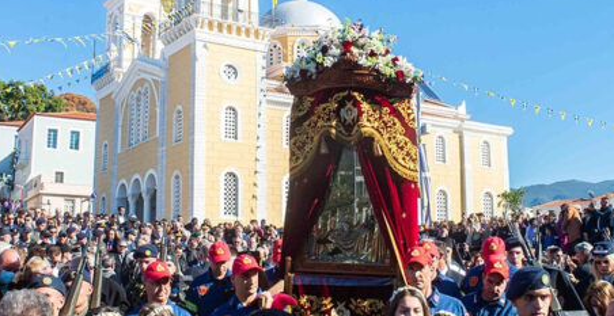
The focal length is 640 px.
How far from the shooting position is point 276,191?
105 feet

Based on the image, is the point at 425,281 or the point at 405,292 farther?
the point at 425,281

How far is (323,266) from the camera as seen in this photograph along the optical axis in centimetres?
659

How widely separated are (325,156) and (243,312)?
215 centimetres

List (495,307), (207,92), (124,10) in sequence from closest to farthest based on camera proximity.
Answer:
1. (495,307)
2. (207,92)
3. (124,10)

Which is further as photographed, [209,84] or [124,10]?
[124,10]

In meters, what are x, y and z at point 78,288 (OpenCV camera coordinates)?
(-1.70, 0.97, 4.73)

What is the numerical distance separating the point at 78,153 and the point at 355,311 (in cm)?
4555

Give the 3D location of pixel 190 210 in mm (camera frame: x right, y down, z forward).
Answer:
(-5237, 2397, 28798)

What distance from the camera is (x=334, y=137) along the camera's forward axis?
662cm

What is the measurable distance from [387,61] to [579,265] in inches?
160

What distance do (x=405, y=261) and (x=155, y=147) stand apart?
27854 millimetres

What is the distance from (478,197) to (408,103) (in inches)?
1358

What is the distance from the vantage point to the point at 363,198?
6751 mm

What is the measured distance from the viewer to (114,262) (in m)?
10.1

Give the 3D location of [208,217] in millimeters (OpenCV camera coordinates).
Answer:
(-4440, 2703, 28769)

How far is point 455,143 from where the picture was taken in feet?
130

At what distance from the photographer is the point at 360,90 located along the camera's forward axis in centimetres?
666

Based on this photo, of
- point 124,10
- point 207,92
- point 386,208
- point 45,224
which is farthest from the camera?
point 124,10

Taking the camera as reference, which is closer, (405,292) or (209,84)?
(405,292)

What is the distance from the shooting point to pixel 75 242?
14796mm

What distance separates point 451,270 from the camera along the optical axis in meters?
8.95

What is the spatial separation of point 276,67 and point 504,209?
1681 centimetres
